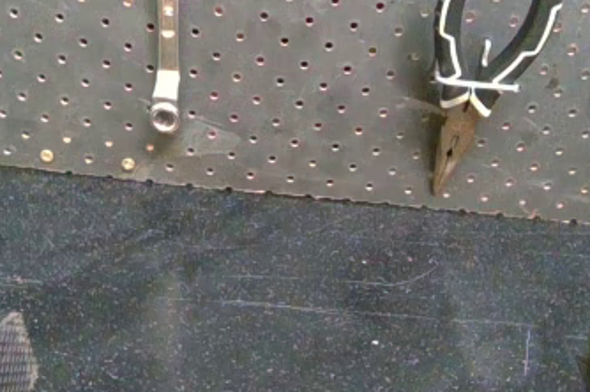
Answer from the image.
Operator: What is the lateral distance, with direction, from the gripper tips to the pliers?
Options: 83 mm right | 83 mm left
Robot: 83 mm right
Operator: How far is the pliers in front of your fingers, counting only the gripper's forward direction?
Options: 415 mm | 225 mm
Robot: 225 mm
